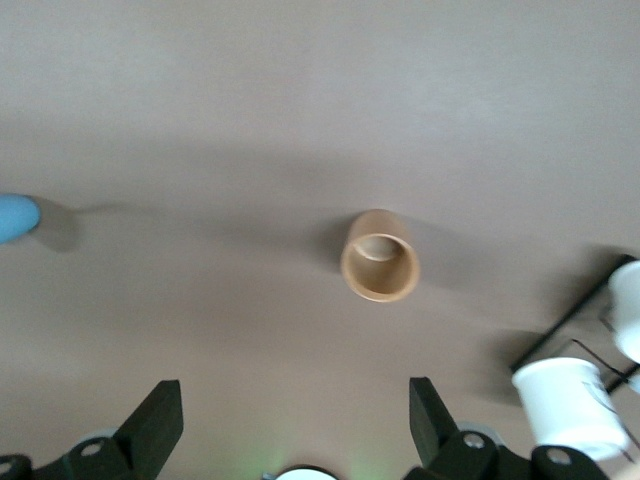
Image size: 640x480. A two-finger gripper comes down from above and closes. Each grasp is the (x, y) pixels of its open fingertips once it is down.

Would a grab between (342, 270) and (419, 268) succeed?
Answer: Yes

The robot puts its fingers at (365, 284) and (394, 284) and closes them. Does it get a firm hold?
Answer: No

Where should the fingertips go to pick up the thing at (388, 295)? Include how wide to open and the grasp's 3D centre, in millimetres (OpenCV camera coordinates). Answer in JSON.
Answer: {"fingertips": [[347, 233], [413, 236]], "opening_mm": 90, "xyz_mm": [79, -10, 534]}

